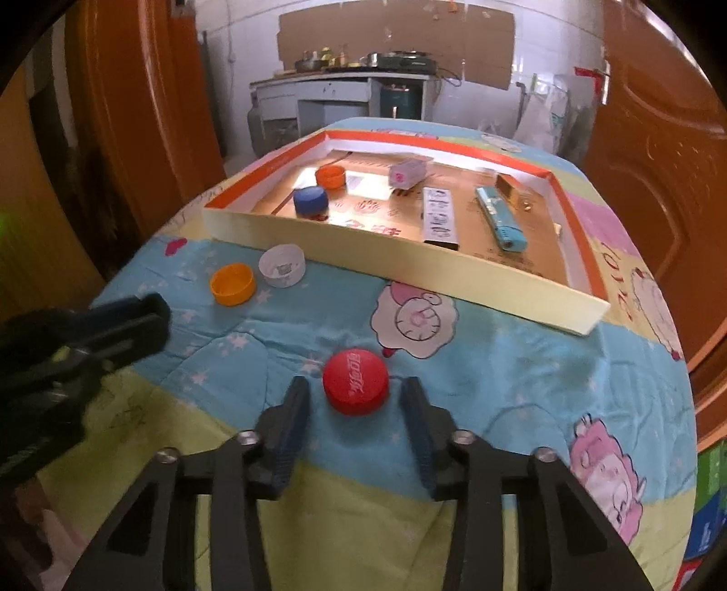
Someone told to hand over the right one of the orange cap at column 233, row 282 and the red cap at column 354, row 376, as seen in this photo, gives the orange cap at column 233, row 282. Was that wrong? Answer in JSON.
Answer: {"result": "yes"}
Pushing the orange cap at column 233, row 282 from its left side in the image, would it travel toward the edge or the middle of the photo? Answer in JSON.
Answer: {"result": "the middle"}
